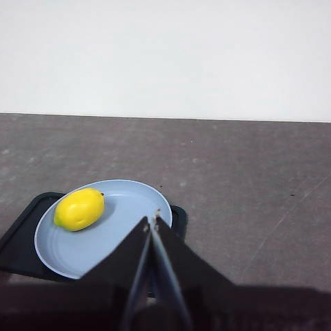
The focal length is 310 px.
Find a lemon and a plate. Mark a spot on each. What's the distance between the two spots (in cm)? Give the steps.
Lemon: pixel (79, 208), depth: about 44.8 cm
Plate: pixel (106, 234), depth: about 46.3 cm
Gap across the image: about 5.5 cm
Depth gap = 46.3 - 44.8 = 1.5 cm
Straight-line distance = sqrt(gap across the image^2 + depth gap^2) = sqrt(5.5^2 + 1.5^2) = 5.7 cm
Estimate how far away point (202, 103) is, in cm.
77.0
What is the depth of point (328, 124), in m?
0.732
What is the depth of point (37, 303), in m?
0.053
